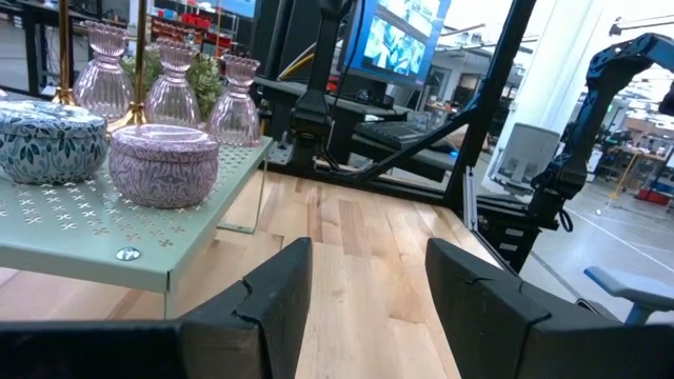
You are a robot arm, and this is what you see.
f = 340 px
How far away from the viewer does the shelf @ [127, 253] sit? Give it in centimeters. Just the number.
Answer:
15.2
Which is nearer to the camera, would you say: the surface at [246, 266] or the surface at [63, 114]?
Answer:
surface at [63, 114]
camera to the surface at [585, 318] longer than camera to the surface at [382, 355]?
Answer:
no
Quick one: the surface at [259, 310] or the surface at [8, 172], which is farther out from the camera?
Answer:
surface at [8, 172]
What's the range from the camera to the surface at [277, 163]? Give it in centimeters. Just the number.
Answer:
73.9
